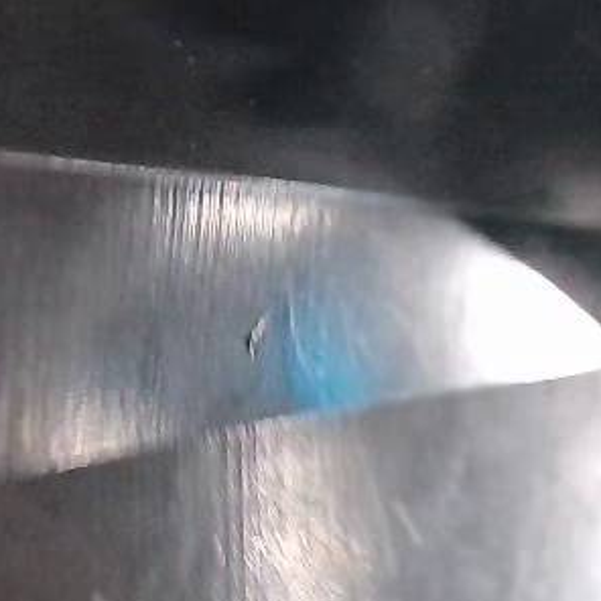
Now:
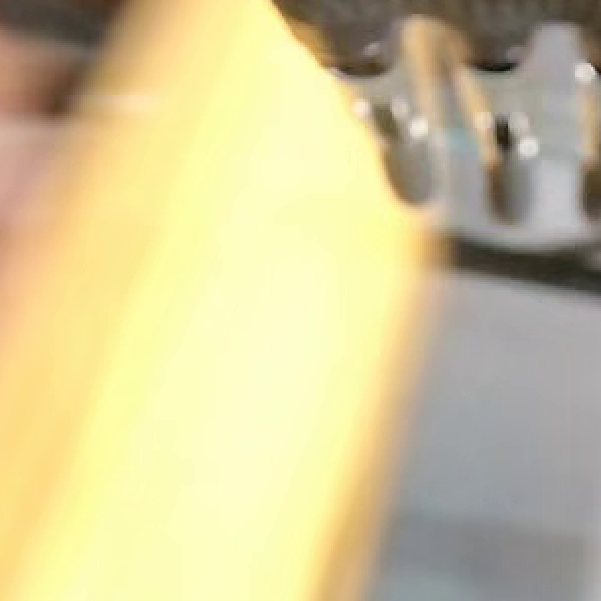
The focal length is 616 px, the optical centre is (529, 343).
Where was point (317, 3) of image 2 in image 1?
moved
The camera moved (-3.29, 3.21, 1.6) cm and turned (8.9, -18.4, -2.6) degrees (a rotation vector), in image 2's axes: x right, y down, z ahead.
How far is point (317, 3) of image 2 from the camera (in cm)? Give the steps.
Same point in image 1: it moved, so can't triangulate
Depth: about 10.2 cm
